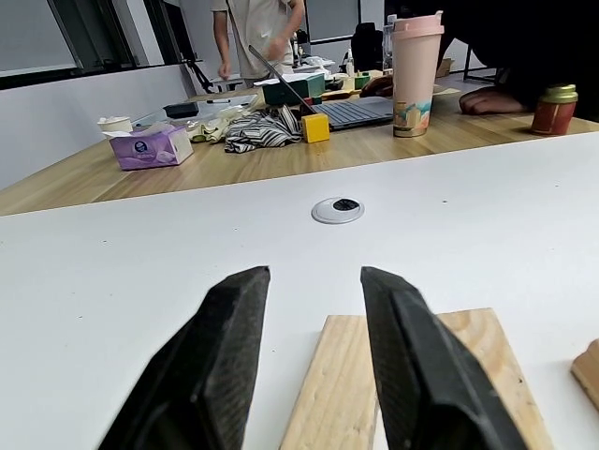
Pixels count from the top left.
Of the wooden desk at (282,155) and the spot at (357,202), which is a longer way from the camera? -> the wooden desk at (282,155)
Looking at this photo, would you say the spot at (113,212) is nearer to the camera than the spot at (282,351)? Answer yes or no. -> no
How far into the scene is the spot at (429,199), counting from the camera? -> 0.310m
Between the spot at (155,217) and the spot at (419,77), which is nearer the lens? -> the spot at (155,217)
Work out how far the wooden desk at (282,155) is from the spot at (429,199). -> 0.320m
What's the z-distance of the spot at (399,70) from the camera? -> 0.498m
Estimate the true distance between the spot at (399,70) and the spot at (113,212). -> 0.508m
